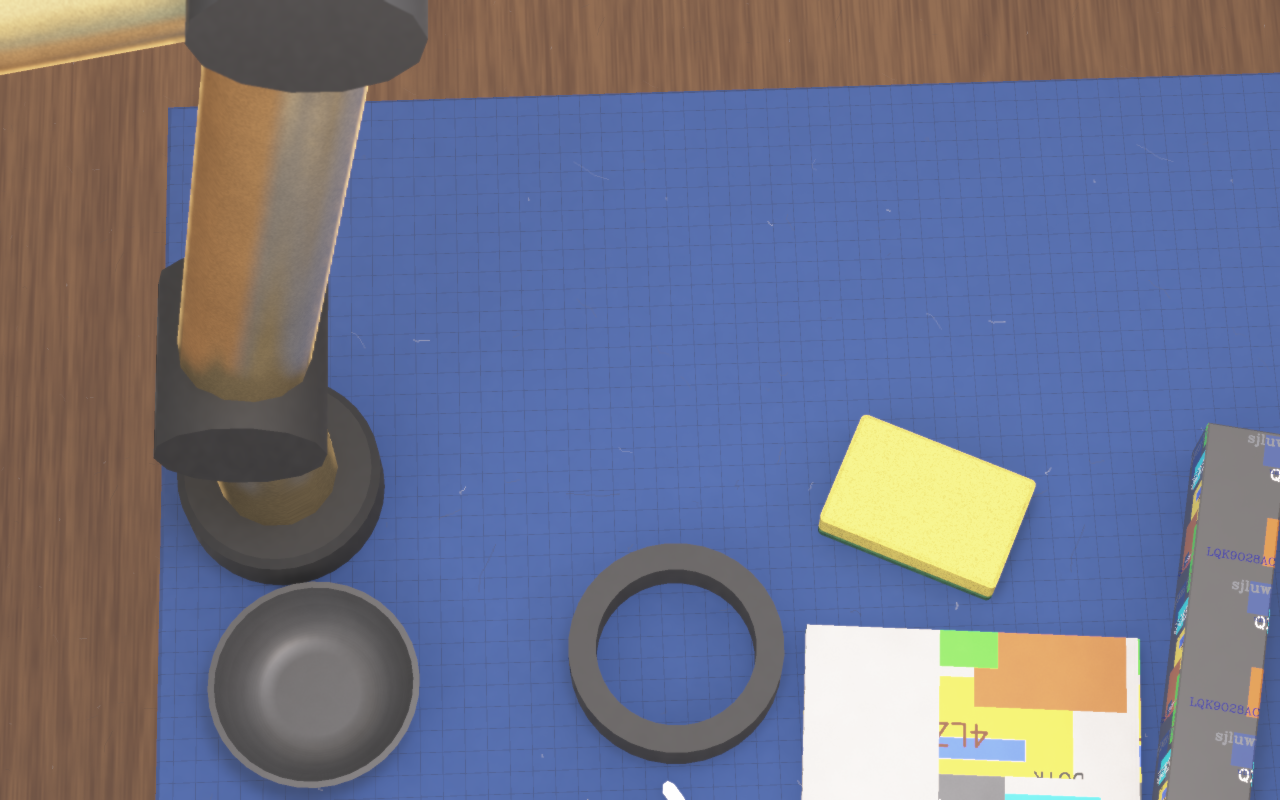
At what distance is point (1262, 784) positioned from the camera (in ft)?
4.709

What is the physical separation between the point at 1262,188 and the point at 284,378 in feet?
1.799

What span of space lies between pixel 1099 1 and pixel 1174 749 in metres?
1.294

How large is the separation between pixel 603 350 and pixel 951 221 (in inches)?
7.42

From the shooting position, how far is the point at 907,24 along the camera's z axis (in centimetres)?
257.0

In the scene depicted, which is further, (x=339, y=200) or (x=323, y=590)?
(x=323, y=590)

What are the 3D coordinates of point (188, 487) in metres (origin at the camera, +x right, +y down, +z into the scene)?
(-0.215, 0.042, 1.447)

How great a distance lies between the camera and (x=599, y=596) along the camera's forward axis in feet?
4.726

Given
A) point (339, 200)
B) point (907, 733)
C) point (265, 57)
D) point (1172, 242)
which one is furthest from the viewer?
point (1172, 242)

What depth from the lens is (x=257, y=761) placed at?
141.8 cm

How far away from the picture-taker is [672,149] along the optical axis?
1.544m

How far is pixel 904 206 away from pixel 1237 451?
215 millimetres

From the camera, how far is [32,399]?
8.061ft

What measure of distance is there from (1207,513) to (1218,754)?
116 mm

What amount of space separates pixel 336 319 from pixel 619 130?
0.175m

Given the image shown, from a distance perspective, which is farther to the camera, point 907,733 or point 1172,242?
point 1172,242

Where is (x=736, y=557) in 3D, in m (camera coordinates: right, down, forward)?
(0.047, 0.076, 1.472)

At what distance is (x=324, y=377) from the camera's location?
1.312 metres

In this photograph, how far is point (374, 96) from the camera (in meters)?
2.547

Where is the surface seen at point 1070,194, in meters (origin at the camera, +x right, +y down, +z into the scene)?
(0.218, -0.104, 1.536)

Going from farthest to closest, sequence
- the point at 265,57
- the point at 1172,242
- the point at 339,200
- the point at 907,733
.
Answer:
1. the point at 1172,242
2. the point at 907,733
3. the point at 339,200
4. the point at 265,57

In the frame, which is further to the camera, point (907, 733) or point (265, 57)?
point (907, 733)

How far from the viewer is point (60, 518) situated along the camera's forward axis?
2423mm
